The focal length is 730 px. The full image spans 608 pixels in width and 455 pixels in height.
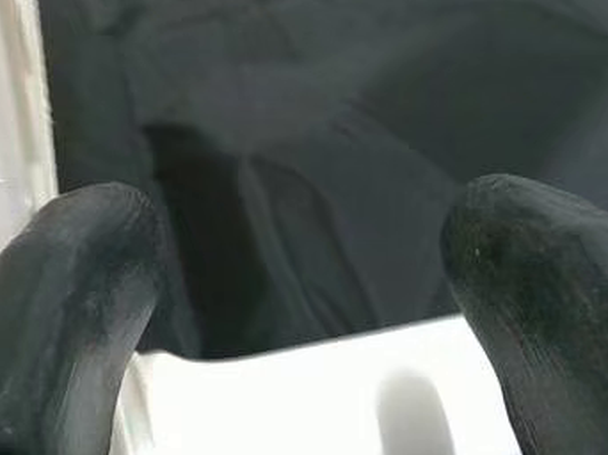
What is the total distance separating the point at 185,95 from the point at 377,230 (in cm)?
11.8

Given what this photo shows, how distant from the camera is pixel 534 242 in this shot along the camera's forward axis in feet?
0.266

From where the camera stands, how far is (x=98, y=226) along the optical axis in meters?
0.081

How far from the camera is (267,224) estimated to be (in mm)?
245

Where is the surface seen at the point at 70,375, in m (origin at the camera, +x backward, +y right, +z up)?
(-0.065, -0.021, -0.013)

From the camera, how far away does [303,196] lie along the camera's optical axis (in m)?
0.258

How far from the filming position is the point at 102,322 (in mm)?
73

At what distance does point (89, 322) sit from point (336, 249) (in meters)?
0.169

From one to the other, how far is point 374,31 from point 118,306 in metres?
0.307

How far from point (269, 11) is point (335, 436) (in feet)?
0.926

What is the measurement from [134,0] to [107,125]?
0.129 meters

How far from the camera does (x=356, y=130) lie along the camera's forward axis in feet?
0.956

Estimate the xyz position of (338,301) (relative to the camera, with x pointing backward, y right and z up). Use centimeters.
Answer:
(-21.9, 1.0, -2.2)

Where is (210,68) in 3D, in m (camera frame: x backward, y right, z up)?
(-0.331, -0.044, 0.074)

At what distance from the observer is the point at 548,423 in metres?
0.080

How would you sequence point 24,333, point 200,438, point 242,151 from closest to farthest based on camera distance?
point 24,333 < point 200,438 < point 242,151

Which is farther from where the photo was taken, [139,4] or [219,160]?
[139,4]

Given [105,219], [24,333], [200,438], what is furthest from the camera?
[200,438]

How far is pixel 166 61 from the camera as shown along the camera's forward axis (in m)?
0.335

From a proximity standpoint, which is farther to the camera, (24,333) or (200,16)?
(200,16)

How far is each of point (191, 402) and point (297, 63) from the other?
0.227 metres

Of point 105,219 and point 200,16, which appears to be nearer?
point 105,219

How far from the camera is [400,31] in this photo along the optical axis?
361 mm
